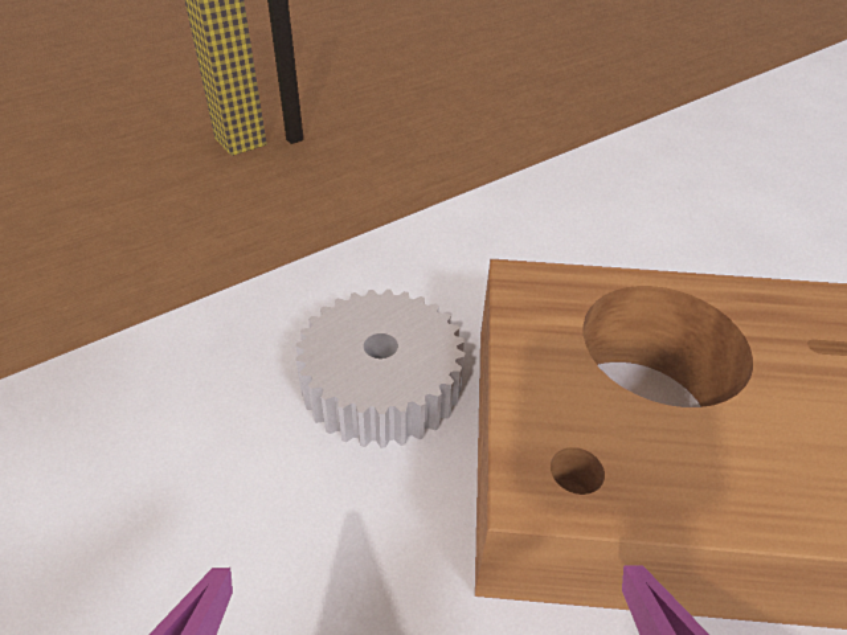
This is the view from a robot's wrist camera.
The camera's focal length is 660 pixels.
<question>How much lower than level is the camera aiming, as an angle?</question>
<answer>45°</answer>
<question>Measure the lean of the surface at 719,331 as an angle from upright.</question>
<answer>0°</answer>
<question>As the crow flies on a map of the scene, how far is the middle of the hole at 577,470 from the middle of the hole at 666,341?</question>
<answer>2 inches</answer>
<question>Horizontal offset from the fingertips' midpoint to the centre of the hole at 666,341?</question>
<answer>4 inches</answer>
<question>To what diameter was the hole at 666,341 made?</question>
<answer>2 inches</answer>
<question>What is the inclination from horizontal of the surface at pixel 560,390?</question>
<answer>0°</answer>
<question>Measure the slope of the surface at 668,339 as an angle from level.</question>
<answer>90°</answer>
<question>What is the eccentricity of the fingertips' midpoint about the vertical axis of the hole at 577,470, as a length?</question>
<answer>2 inches</answer>
